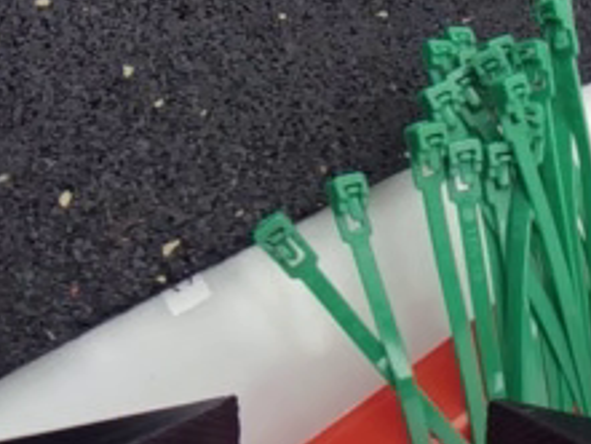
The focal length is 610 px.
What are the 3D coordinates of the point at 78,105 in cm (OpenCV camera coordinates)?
(-7.2, -3.8, 19.0)

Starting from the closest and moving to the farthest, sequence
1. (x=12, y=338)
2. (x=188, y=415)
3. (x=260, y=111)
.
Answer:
(x=188, y=415) < (x=12, y=338) < (x=260, y=111)

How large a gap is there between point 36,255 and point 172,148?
0.056 m

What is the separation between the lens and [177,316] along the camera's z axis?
0.647 feet

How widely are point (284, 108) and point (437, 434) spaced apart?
0.379 ft

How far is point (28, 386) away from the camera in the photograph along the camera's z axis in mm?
185

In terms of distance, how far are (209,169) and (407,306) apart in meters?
0.082

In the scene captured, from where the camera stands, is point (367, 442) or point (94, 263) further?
point (94, 263)

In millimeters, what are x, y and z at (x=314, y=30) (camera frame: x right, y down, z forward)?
(5, -67, 206)

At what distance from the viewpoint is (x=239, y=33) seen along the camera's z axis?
0.201 m

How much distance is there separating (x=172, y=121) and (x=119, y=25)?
40 mm

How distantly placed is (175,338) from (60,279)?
0.140 ft

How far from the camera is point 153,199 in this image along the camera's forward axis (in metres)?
0.190

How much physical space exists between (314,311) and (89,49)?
11.8 cm

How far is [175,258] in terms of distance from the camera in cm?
18.8

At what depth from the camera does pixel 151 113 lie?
193mm

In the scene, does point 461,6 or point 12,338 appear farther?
point 461,6

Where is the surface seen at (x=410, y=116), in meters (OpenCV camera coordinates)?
(0.039, -0.037, 0.207)

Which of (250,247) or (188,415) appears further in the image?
(250,247)

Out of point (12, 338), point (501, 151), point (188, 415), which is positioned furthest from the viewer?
point (12, 338)

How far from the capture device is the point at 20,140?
0.185 m

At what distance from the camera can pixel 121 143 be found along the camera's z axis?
7.49 inches

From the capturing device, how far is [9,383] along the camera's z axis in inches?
7.25
